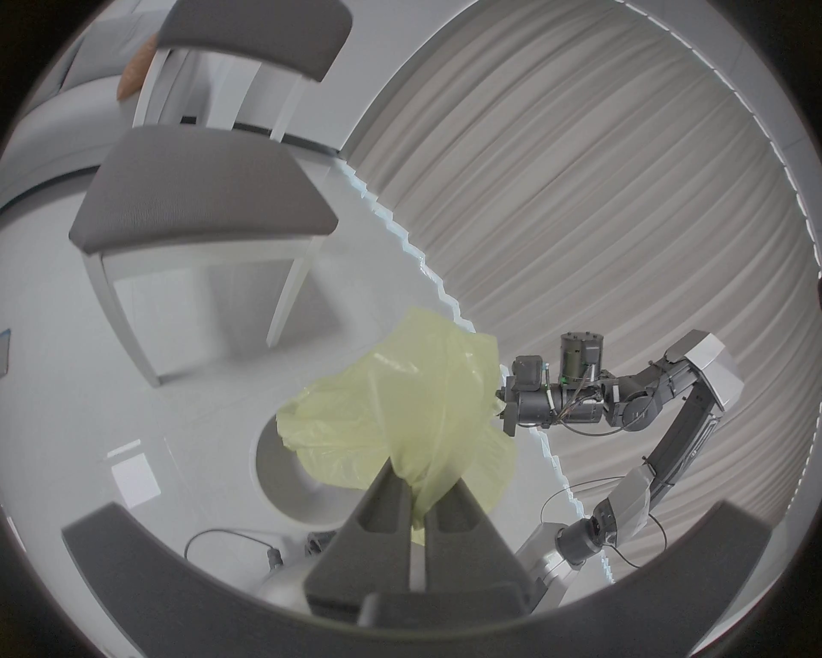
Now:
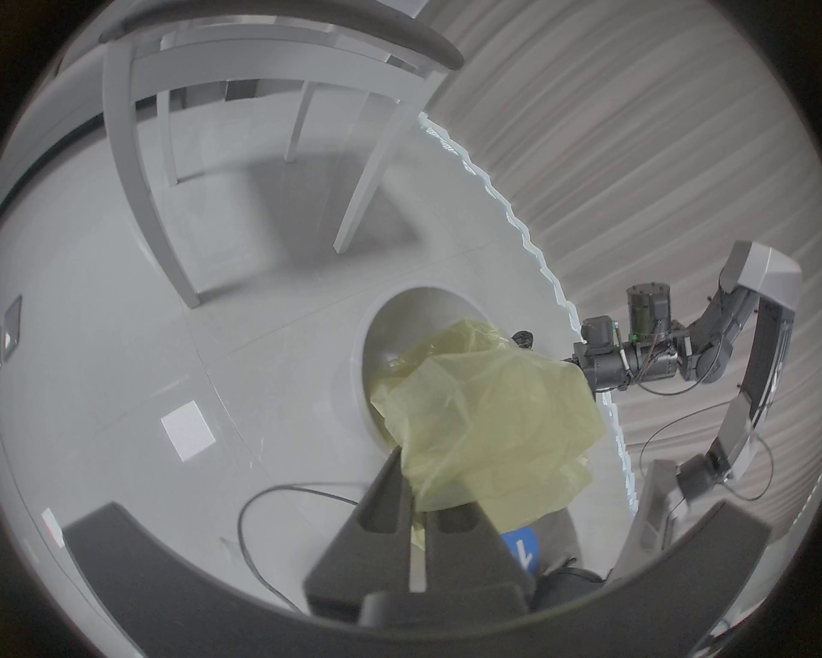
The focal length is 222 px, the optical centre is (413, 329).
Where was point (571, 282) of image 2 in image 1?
[500, 349]
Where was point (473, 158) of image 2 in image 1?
[411, 238]
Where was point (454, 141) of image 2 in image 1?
[397, 222]
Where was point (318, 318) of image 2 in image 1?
[249, 402]
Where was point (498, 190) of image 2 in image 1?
[432, 268]
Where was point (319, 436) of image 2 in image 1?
[246, 494]
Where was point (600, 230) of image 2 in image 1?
[522, 302]
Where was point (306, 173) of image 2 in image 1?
[251, 268]
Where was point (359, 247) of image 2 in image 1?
[288, 340]
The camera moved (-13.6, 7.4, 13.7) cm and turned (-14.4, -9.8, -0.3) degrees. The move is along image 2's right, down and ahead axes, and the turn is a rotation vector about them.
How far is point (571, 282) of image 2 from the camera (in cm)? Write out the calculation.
Same point in image 1: (500, 349)
Lens distortion: too large to triangulate
Depth ≈ 110.6 cm
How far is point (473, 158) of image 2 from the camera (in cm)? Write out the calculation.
Same point in image 1: (411, 238)
Lens distortion: too large to triangulate
Depth ≈ 116.7 cm
